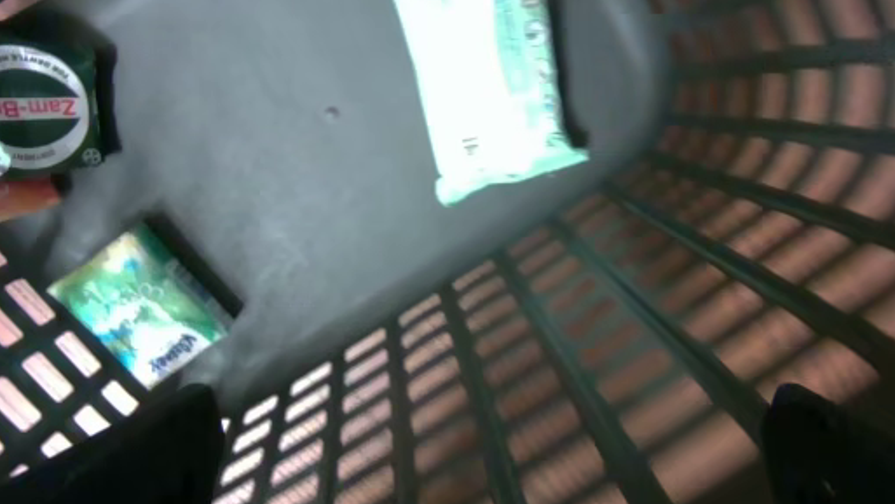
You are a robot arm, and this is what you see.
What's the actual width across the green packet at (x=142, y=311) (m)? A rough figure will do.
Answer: Probably around 0.07 m.
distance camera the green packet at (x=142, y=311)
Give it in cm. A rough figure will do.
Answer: Roughly 29 cm.
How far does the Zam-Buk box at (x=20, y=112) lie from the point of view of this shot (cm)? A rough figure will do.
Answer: 26 cm from the camera.
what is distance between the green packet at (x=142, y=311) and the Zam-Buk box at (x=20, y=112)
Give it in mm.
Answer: Best guess: 109 mm.
